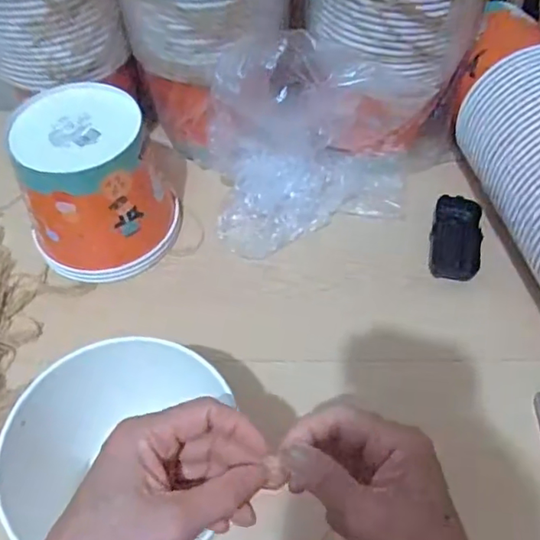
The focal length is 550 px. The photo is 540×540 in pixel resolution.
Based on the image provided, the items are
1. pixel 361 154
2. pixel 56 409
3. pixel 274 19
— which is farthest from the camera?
pixel 361 154

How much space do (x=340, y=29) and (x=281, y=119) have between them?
10.5cm

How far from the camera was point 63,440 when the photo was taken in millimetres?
374

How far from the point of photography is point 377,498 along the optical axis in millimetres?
297

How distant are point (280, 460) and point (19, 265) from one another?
1.453 feet

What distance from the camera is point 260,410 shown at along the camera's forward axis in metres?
0.53

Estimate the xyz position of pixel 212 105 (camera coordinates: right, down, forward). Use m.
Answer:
(-0.062, -0.177, 0.587)

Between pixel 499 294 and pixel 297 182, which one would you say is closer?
pixel 499 294

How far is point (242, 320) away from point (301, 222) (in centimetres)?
13.4

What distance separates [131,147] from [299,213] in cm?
20.9

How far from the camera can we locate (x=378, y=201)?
0.66m

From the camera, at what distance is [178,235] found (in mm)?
650

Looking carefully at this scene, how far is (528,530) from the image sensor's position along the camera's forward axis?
469 mm

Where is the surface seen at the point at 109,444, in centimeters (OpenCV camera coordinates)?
(-9.0, 9.7, 30.5)

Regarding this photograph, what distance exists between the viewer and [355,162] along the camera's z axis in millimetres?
662

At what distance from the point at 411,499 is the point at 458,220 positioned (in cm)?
41.2

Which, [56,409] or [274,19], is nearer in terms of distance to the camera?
[56,409]

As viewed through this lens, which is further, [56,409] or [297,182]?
[297,182]

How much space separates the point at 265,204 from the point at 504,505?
0.39 m

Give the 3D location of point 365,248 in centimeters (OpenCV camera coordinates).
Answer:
(11.2, -2.6, 64.2)

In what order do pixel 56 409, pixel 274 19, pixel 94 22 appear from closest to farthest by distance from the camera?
pixel 56 409
pixel 274 19
pixel 94 22

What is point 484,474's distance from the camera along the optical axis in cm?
50.1

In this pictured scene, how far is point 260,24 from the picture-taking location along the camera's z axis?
0.53 metres
